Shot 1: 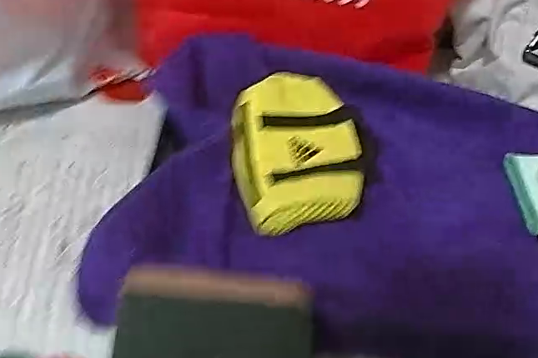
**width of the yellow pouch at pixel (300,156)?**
8.5 centimeters

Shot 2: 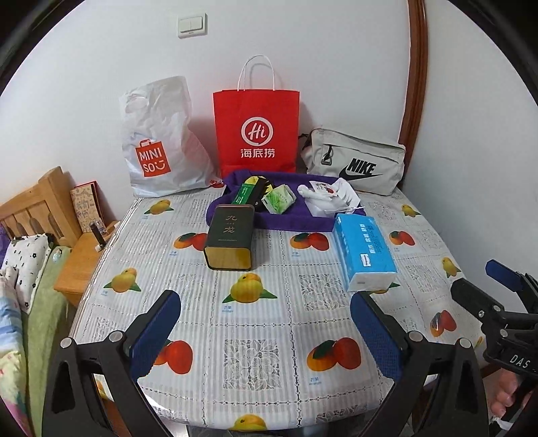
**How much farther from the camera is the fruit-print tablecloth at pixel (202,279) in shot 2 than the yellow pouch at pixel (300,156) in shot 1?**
4.6 centimeters

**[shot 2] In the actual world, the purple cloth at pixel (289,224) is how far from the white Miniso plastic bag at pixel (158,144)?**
36.8 centimeters

